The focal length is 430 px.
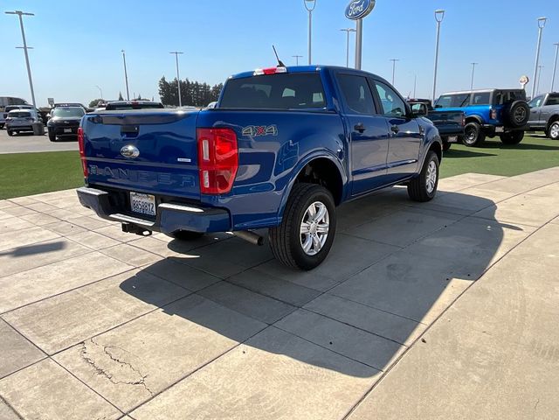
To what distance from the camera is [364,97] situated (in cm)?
502

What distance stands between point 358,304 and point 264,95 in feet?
8.54

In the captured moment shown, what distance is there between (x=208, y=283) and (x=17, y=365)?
155 cm

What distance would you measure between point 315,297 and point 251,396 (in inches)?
50.9

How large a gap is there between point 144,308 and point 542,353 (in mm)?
2774

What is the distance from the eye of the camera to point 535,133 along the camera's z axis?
22281 mm

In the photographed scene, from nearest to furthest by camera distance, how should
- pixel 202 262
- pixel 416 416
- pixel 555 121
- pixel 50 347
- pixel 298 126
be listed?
pixel 416 416, pixel 50 347, pixel 298 126, pixel 202 262, pixel 555 121

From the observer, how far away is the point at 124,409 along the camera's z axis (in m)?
2.23

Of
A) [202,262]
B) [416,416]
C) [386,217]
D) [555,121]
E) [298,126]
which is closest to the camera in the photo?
[416,416]

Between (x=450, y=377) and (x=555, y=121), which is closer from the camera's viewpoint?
(x=450, y=377)

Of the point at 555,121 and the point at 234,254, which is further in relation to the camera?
the point at 555,121

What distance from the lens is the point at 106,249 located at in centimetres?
471

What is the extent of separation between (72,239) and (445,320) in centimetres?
413

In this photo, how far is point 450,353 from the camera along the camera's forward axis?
2.69 metres

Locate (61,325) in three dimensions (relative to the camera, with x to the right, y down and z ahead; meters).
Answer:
(-1.56, 0.83, 3.10)

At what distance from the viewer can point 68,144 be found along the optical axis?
18.1 meters

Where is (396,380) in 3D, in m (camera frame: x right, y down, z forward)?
(0.66, 0.96, 2.44)

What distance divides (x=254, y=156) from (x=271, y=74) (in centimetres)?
190

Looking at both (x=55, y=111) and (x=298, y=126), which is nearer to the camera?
(x=298, y=126)

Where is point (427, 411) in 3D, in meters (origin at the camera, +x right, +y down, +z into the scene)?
(0.75, 1.02, 2.19)

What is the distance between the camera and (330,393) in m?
2.34

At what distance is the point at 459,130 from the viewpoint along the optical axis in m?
13.3

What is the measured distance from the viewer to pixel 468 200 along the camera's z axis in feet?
22.9
